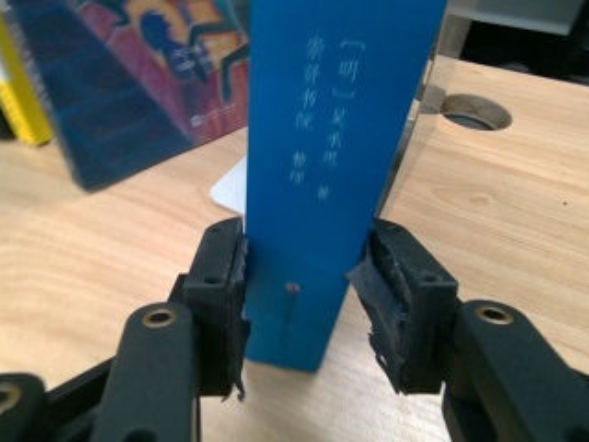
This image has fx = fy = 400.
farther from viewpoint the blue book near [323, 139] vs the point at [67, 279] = the point at [67, 279]
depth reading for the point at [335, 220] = 3.4 inches
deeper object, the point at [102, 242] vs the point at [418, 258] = the point at [102, 242]
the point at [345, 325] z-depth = 6.2 inches
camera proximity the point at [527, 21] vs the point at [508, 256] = the point at [508, 256]
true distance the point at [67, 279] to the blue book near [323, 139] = 5.4 inches
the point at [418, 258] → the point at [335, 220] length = 0.7 inches
